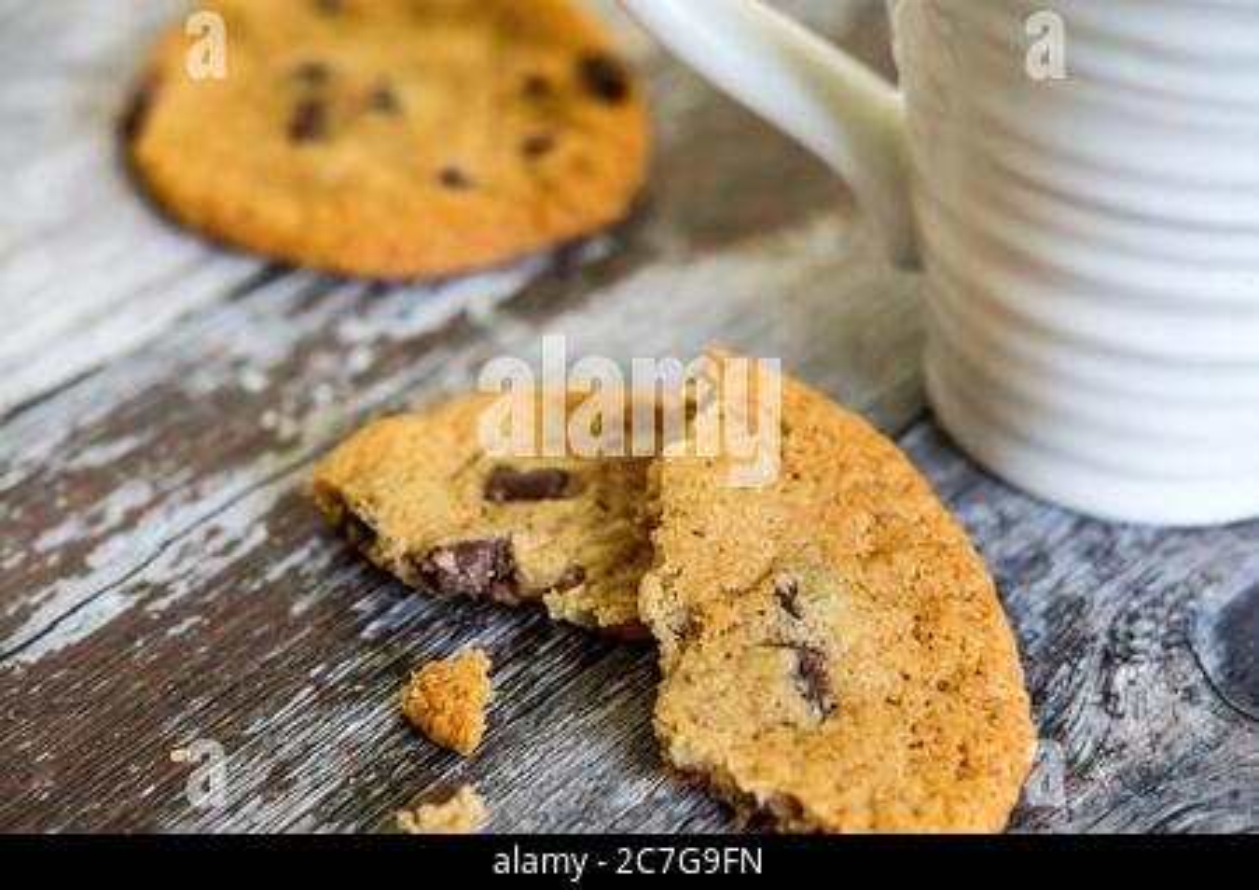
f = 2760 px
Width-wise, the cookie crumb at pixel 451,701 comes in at 0.012 meters.
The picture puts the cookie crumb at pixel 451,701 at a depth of 0.350 meters.
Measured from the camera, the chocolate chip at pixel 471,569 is 0.364 meters away.
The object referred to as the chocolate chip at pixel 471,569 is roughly 0.012 meters long.
